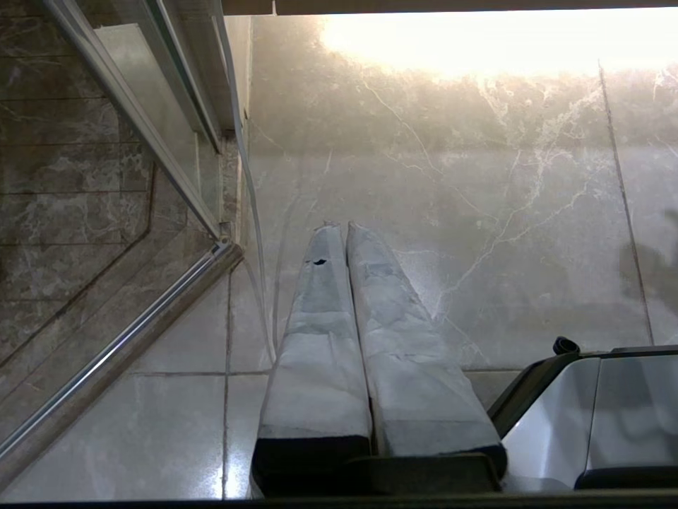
point x=412, y=182-point x=190, y=123 closer to camera	point x=190, y=123
closest to lens, point x=563, y=180 or the shower-screen rail at x=84, y=382	the shower-screen rail at x=84, y=382
sensor-to-point x=498, y=279 distance	26.1 inches
point x=369, y=203 depth	26.9 inches
true distance the shower-screen rail at x=84, y=382 to point x=532, y=22	32.5 inches
point x=532, y=22 distance to camera	28.3 inches
